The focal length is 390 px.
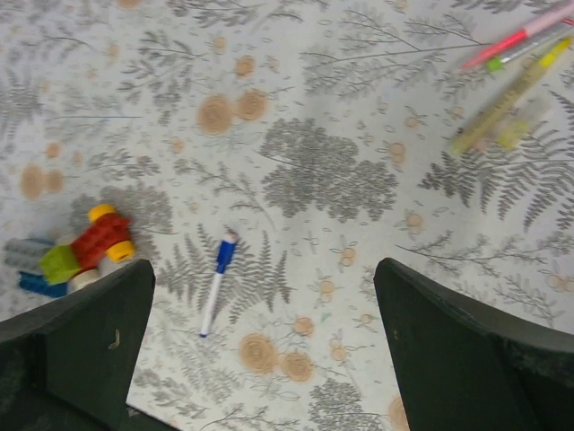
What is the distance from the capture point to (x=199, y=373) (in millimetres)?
397

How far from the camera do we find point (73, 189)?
0.453m

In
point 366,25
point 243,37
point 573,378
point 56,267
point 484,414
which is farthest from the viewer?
point 56,267

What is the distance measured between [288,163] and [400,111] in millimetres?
105

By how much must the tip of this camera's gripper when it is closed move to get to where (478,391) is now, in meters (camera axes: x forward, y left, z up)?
(-0.070, -0.047, -0.015)

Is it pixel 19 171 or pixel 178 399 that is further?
pixel 19 171

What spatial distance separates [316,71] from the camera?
0.347 meters

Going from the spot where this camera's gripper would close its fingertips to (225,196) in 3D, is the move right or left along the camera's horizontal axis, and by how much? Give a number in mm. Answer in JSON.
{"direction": "left", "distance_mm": 52}

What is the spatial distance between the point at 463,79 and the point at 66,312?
1.038ft

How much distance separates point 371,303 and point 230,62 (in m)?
0.261

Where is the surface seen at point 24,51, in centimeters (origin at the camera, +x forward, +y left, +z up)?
(47.8, 33.8, 21.1)

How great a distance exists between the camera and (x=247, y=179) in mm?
373

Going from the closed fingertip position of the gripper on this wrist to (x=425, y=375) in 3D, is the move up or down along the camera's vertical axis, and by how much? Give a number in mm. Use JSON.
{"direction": "down", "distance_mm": 23}

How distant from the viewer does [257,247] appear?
14.60 inches

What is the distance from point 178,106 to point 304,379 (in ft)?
0.977

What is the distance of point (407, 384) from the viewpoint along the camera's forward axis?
118 mm

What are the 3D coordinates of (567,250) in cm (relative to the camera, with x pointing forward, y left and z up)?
(28.7, -20.1, -2.6)

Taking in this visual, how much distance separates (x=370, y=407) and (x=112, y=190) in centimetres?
34.7

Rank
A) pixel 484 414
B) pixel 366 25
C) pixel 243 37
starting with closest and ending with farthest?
1. pixel 484 414
2. pixel 366 25
3. pixel 243 37

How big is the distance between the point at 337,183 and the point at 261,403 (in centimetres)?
22.4

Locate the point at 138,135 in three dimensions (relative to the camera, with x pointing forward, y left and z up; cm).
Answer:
(41.7, 16.3, 8.8)

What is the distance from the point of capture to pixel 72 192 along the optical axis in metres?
0.454

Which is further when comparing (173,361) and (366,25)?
(173,361)

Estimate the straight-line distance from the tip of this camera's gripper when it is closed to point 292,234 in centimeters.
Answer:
21.0

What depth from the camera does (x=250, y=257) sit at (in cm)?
37.4

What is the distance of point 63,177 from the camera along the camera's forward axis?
0.459 m

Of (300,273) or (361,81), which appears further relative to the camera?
(300,273)
